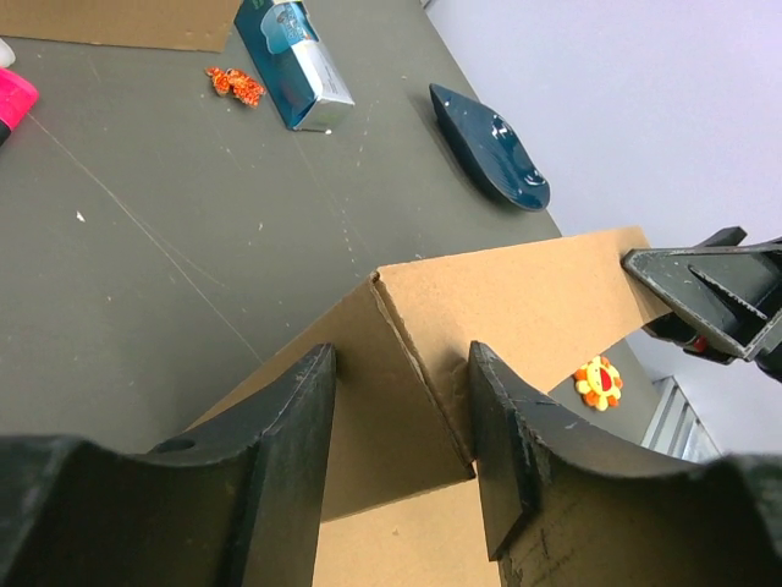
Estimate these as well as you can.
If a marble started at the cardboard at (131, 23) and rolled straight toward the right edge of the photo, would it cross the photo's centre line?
yes
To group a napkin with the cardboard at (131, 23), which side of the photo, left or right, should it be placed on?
left
